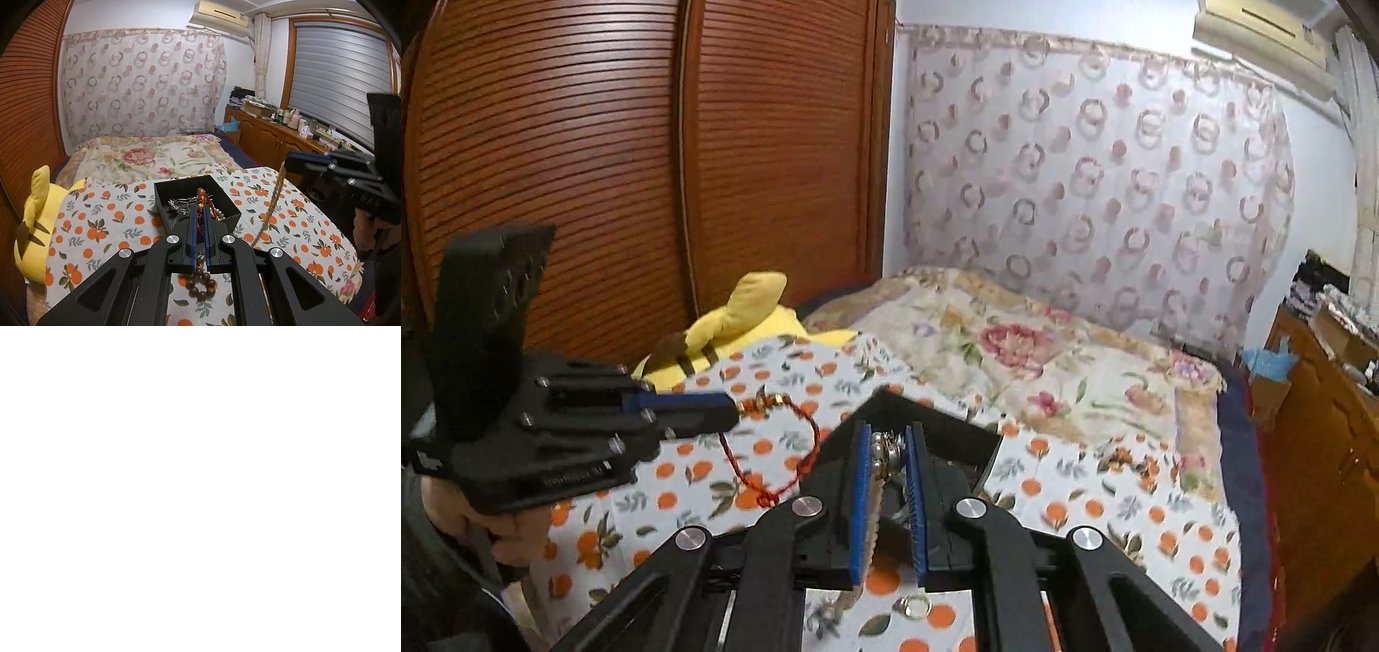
Checking the floral quilt at (151, 155) against the spot at (124, 252), the farther from the camera turns out to be the floral quilt at (151, 155).
The depth at the orange-print cloth at (106, 221) is 10in.
From where the picture was taken, the silver hairpin at (172, 205) is about 12in away.
